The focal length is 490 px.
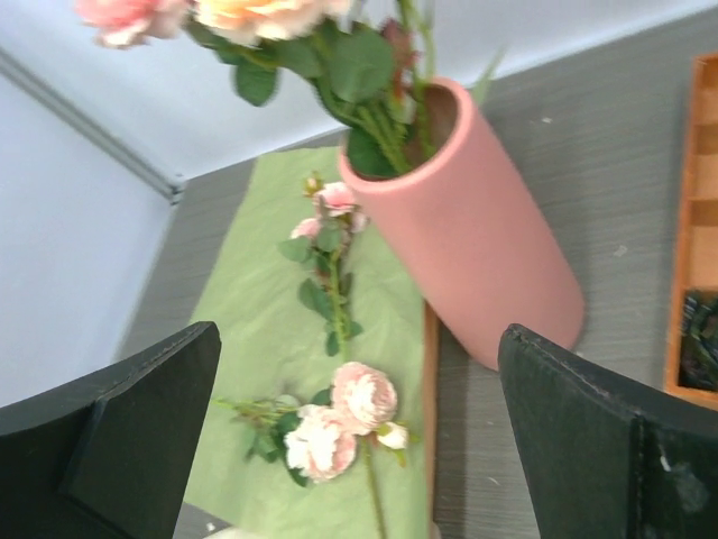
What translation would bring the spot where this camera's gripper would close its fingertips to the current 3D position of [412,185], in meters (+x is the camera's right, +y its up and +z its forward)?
(0.030, 0.065, 0.113)

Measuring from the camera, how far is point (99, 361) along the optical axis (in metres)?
0.893

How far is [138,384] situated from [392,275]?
0.505m

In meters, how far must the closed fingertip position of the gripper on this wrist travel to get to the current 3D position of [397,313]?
0.414

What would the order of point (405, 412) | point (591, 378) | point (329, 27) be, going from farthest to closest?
point (405, 412), point (329, 27), point (591, 378)

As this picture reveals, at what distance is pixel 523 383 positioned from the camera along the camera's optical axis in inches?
4.98

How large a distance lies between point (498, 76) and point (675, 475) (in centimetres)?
69.8

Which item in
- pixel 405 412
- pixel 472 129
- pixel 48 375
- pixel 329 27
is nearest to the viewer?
pixel 329 27

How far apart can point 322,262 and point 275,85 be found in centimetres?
34.2

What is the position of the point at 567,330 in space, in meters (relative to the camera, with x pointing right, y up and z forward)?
(0.179, -0.053, 0.414)

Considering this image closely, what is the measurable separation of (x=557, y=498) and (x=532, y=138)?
21.81 inches

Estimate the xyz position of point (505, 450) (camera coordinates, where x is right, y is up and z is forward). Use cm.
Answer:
(13.1, -16.2, 42.9)

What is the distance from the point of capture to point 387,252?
617 mm

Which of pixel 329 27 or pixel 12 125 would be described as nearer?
pixel 329 27

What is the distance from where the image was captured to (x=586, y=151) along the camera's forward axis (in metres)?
0.541

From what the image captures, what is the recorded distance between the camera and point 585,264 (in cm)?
47.6

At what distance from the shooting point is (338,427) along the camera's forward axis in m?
0.477

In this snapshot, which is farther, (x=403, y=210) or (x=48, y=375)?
(x=48, y=375)

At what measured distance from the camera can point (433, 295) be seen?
1.202 ft

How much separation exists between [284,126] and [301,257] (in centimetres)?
32.7

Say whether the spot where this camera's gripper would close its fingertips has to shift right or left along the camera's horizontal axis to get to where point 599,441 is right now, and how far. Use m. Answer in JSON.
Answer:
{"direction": "right", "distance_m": 0.045}

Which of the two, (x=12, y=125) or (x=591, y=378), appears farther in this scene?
(x=12, y=125)

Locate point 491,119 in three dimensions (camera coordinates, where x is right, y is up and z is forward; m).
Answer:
(0.176, 0.198, 0.641)

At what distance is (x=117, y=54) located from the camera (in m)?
0.780

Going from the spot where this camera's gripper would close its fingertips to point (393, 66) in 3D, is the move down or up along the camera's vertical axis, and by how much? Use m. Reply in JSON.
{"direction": "up", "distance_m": 0.122}

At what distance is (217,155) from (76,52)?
27.7cm

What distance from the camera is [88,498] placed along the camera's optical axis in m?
0.081
